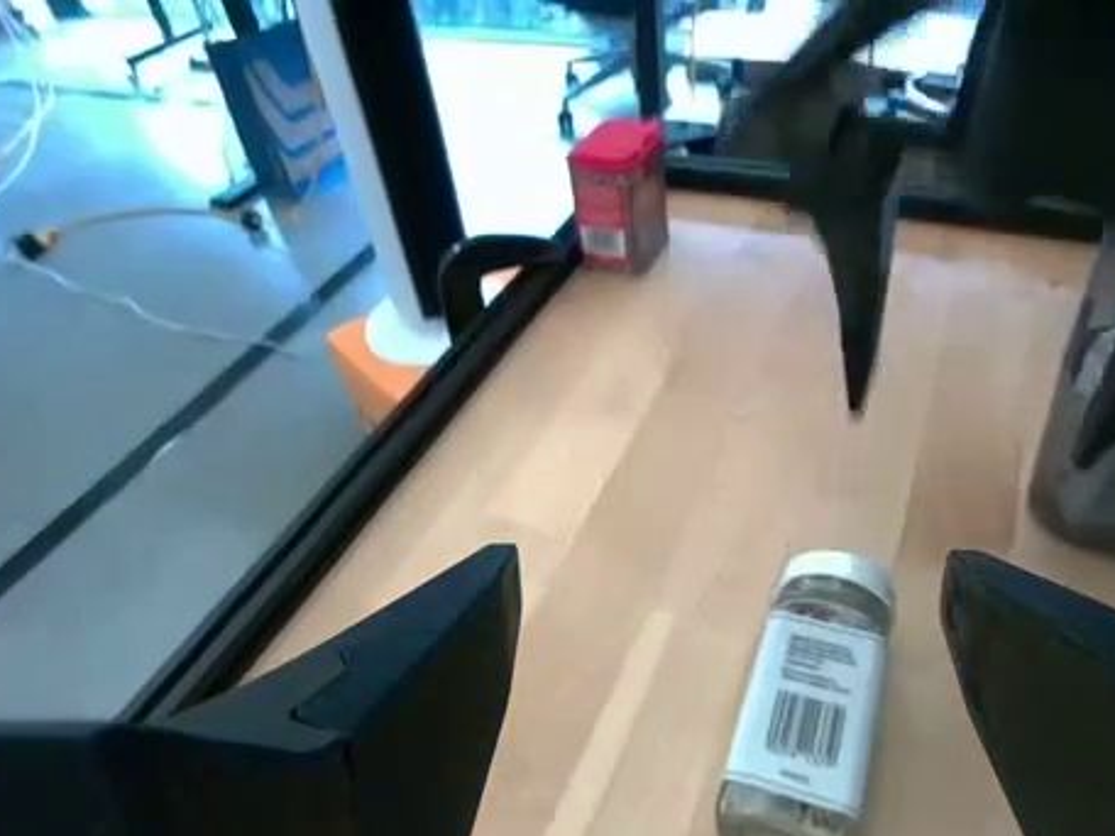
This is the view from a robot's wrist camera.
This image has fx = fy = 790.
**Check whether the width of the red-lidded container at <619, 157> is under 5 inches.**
Yes.

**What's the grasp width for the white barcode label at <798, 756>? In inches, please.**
Probably around 1.6 inches.

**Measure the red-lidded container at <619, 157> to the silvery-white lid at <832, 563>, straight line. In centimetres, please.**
Best guess: 29.4 centimetres.

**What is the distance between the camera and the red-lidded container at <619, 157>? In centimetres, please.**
Somewhere near 47.6 centimetres.

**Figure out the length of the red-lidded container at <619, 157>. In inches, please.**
I'd say 3.7 inches.

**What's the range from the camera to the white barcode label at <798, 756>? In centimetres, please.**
The depth is 24.6 centimetres.

